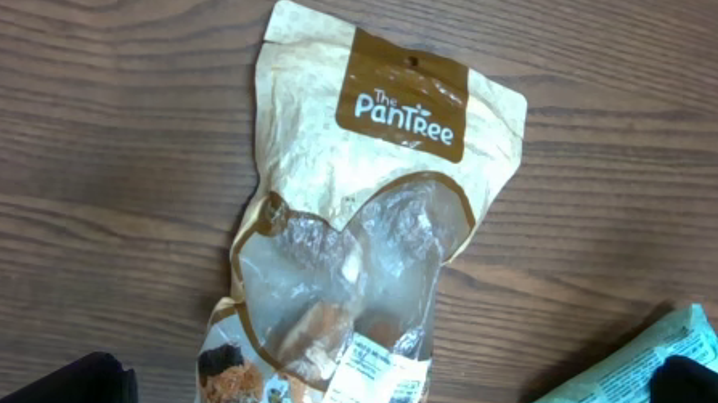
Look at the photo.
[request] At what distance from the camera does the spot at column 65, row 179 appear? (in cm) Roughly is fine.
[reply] about 27 cm
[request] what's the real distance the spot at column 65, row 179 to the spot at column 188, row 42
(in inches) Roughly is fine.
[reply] about 4 in
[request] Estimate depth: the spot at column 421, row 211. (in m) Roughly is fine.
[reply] about 0.26 m
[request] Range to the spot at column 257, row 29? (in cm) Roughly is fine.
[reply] about 28 cm
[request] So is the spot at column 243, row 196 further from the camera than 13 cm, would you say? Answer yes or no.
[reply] yes
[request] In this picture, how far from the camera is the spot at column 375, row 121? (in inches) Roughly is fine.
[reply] about 10 in
